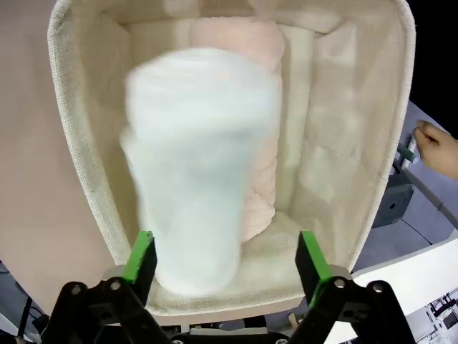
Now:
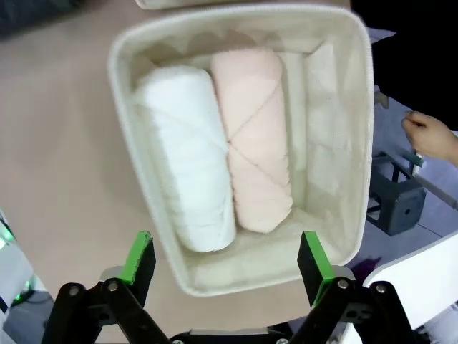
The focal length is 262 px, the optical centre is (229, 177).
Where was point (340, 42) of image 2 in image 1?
[369, 26]
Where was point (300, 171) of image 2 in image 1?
[291, 172]
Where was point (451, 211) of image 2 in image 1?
[436, 211]
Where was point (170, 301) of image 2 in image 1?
hidden
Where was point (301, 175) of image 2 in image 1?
[291, 177]
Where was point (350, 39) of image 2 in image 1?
[384, 25]
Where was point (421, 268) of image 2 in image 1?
[404, 274]
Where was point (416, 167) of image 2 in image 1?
[406, 161]
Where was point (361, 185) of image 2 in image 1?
[366, 207]
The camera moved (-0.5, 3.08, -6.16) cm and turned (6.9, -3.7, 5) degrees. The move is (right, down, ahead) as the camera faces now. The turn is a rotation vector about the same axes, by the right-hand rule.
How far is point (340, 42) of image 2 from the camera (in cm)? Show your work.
Same point in image 1: (369, 26)
Lens distortion: too large to triangulate
Depth: about 22.3 cm
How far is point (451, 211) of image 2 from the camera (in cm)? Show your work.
Same point in image 1: (436, 211)
Lens distortion: too large to triangulate
Depth: about 159.1 cm
